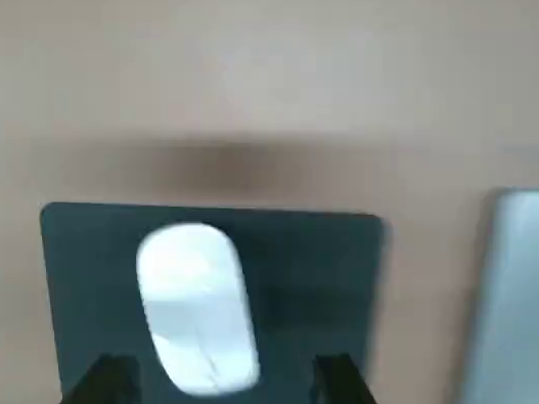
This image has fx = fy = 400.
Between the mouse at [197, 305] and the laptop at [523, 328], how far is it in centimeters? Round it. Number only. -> 20
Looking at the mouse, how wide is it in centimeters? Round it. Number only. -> 6
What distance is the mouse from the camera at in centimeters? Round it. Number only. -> 22
